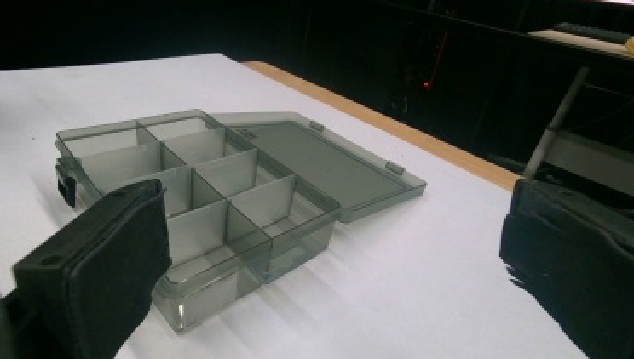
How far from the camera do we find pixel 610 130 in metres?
1.668

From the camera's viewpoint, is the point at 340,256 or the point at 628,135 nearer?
the point at 340,256

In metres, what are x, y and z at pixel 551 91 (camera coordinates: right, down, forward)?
(1.127, -0.428, 1.813)

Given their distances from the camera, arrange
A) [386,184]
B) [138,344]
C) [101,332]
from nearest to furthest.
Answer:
[101,332]
[138,344]
[386,184]

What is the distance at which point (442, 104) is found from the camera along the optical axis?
6.332ft

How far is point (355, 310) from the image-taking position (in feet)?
0.787

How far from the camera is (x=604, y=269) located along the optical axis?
2.64 inches

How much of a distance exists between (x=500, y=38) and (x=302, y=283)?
1060 millimetres

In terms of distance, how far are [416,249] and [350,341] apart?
10.8 cm

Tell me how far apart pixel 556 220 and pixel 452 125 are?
1915 millimetres

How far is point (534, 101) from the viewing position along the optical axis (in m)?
1.861

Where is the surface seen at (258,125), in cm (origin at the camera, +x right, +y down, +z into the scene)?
(-7.1, -6.5, 43.9)

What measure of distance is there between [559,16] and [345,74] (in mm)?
866

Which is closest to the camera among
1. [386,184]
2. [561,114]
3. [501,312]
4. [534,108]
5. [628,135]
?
[501,312]

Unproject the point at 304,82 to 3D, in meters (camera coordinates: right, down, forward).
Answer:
(-0.024, -0.182, 0.689)

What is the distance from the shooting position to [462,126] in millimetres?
1802

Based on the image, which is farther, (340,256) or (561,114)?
(561,114)

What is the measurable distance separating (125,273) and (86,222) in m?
0.012

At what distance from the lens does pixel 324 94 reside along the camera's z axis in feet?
2.135

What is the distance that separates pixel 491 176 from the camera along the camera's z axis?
476mm

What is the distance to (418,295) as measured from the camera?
0.261m

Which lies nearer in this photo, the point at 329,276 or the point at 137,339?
the point at 137,339

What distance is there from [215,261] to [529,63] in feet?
6.416
